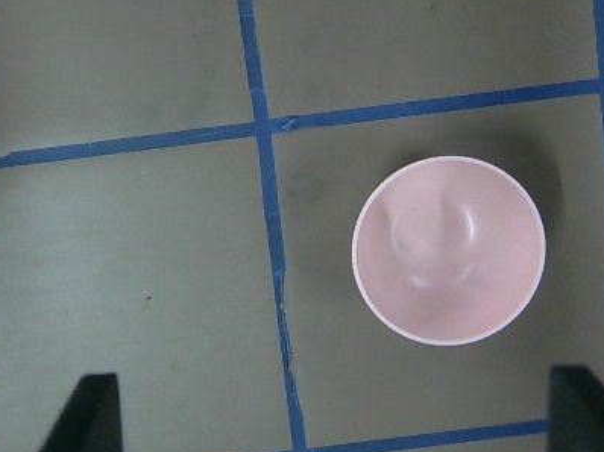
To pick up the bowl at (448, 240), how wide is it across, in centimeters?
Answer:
approximately 12.1 centimeters
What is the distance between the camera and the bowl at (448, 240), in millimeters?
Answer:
approximately 487 millimeters
